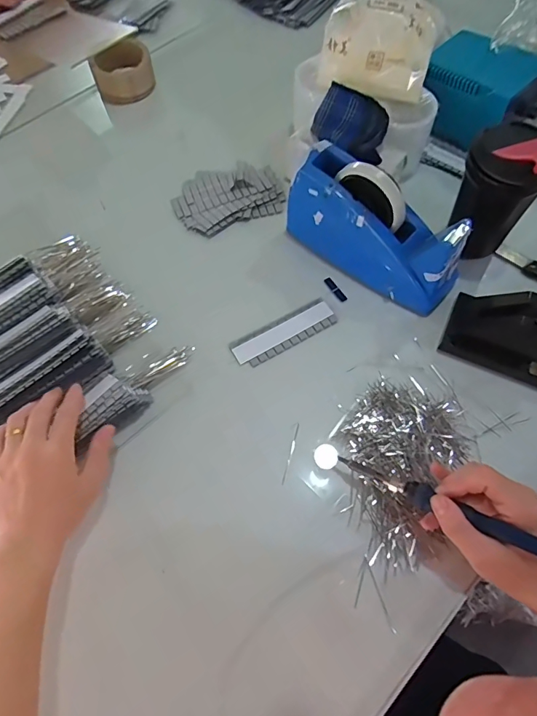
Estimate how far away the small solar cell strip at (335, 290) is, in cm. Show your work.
Edge pixels: (325, 278), (345, 301)
Physical size ≈ 3.7 cm
Size in pixels = sqrt((345 - 325)^2 + (301 - 278)^2) = 30 px
Focal length ≈ 440 px
Depth = focal length * physical size / size in pixels = 440 * 3.7 / 30 = 54.3 cm
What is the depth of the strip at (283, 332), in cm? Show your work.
Edge pixels: (235, 359), (332, 309)
Physical size ≈ 12.7 cm
Size in pixels = sqrt((332 - 235)^2 + (359 - 309)^2) = 109 px
Depth = focal length * physical size / size in pixels = 440 * 12.7 / 109 = 51.3 cm
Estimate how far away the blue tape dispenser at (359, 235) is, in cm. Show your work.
Edge pixels: (292, 180), (457, 277)
Physical size ≈ 21.8 cm
Size in pixels = sqrt((457 - 292)^2 + (277 - 180)^2) = 191 px
Depth = focal length * physical size / size in pixels = 440 * 21.8 / 191 = 50.2 cm
